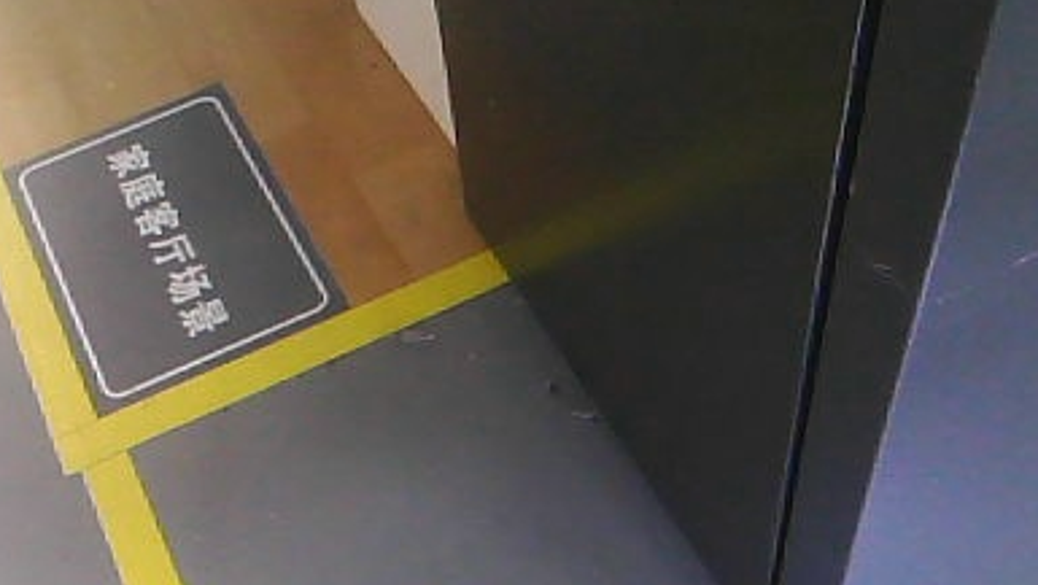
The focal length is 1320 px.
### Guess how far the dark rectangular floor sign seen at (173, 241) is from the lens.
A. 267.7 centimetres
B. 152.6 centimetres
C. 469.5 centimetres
B

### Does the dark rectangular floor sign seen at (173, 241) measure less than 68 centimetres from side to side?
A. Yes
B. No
A

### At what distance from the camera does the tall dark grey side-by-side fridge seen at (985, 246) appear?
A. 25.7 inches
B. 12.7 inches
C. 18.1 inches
A

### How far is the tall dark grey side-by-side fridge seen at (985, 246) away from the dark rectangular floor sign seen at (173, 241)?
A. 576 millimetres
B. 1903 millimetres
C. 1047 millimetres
C

